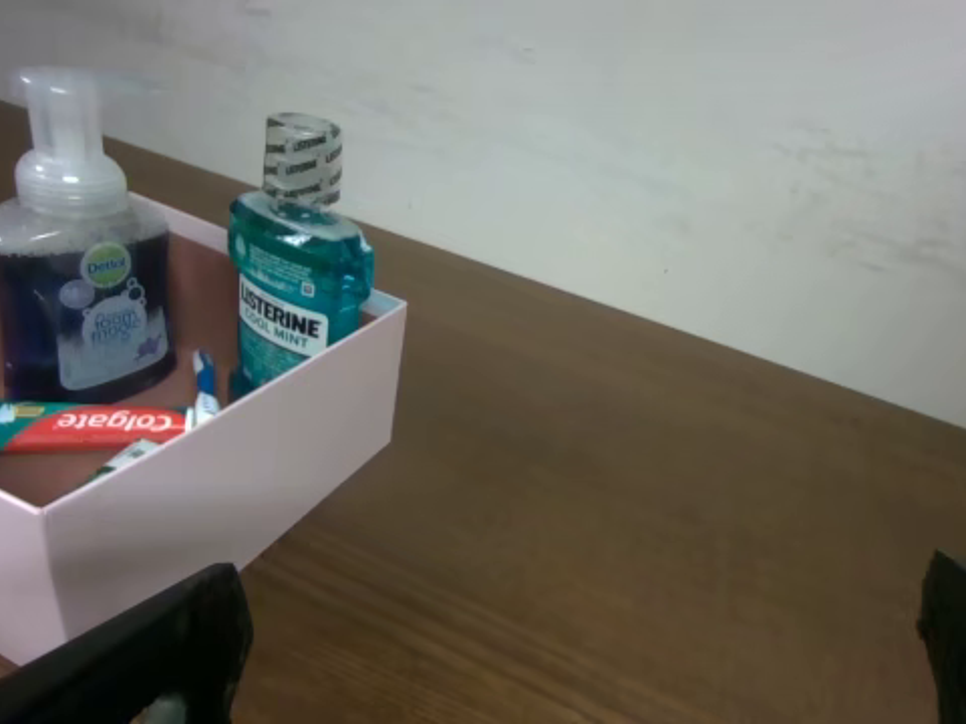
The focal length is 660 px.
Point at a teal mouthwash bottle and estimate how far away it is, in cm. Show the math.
Location: (296, 248)
Opposite edges: (230, 254), (371, 252)
Apparent span = sqrt((371 - 230)**2 + (254 - 252)**2) = 141 px
Real span ~ 6.8 cm
Distance from the camera = focal length * real span / apparent span = 660 * 6.8 / 141 = 31.8 cm
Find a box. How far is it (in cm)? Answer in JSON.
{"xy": [51, 552], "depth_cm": 18.9}
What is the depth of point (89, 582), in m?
0.21
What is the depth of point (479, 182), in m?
0.63
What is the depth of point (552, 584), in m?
0.32
